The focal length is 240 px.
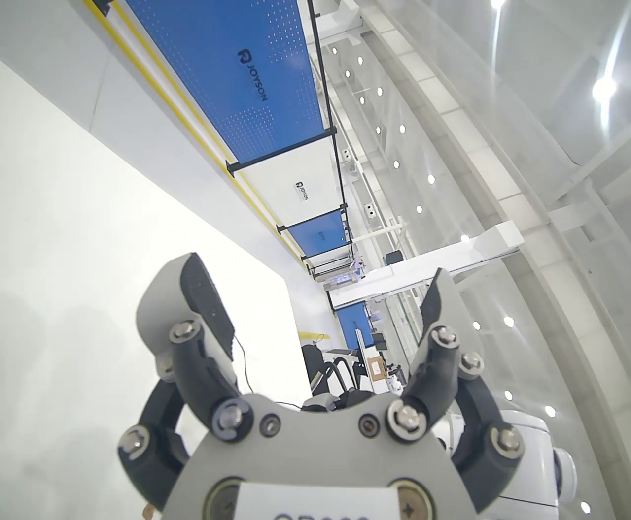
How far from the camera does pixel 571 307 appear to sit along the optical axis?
3124 millimetres

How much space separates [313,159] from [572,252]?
3997 mm

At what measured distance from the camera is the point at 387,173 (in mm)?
6026

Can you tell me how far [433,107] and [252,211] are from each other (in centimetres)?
394.5

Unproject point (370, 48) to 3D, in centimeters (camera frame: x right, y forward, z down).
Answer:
(115.1, 529.6, -497.2)

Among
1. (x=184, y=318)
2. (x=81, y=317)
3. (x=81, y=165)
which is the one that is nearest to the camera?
(x=184, y=318)

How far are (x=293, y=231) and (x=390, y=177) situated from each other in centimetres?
348.8

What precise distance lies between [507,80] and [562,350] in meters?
4.277

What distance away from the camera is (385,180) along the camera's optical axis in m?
5.988

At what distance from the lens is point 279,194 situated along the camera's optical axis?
3.115m

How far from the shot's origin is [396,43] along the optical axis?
4.545 meters

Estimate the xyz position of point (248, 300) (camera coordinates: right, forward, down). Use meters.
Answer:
(-0.150, 0.489, 0.084)

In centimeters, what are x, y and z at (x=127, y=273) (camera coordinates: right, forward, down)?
(-19.6, 23.1, 1.4)

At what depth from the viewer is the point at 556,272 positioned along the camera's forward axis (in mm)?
3308

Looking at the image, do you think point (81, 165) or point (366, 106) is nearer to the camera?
point (81, 165)

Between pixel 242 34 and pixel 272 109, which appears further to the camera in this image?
pixel 272 109

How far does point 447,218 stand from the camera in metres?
4.939

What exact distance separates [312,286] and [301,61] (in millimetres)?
3646

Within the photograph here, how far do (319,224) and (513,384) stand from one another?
184.93 inches

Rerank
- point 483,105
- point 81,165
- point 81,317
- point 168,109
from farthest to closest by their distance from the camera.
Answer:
1. point 483,105
2. point 168,109
3. point 81,165
4. point 81,317

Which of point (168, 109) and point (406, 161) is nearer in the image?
point (168, 109)

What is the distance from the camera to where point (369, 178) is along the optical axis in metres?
6.195

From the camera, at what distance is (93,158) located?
0.225 metres
